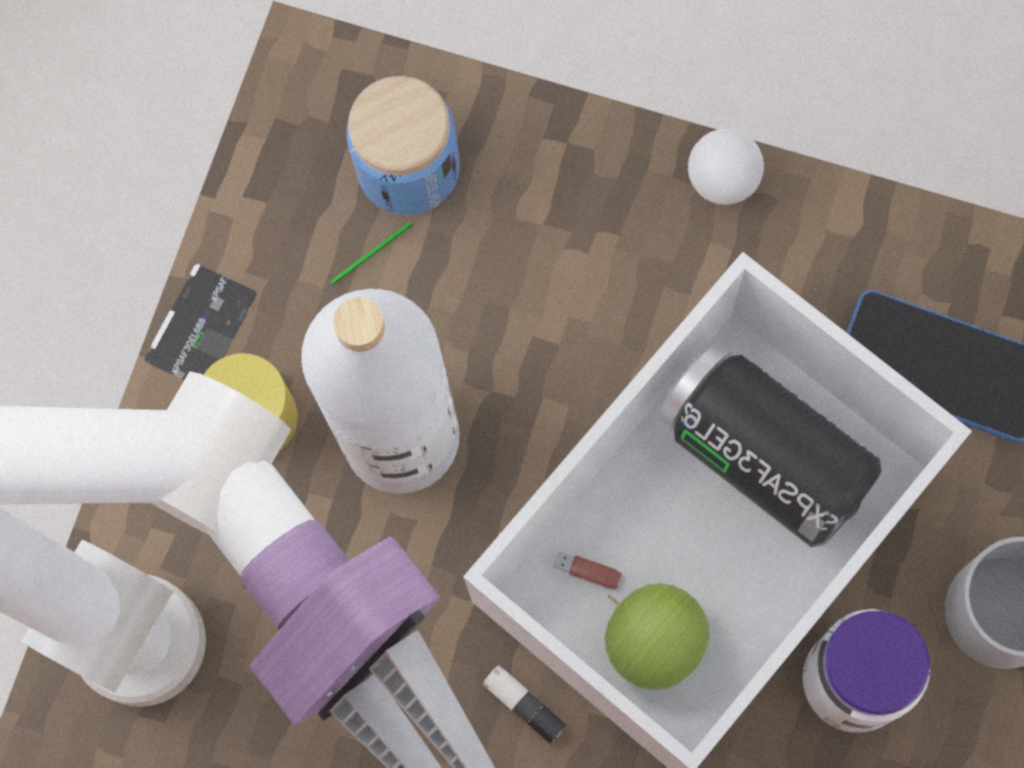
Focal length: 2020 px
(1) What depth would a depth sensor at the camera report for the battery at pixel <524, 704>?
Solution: Approx. 4.7 ft
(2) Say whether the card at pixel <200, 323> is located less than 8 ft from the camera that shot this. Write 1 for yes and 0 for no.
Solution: 1
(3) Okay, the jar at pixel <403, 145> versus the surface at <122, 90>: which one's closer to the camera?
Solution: The jar at pixel <403, 145>
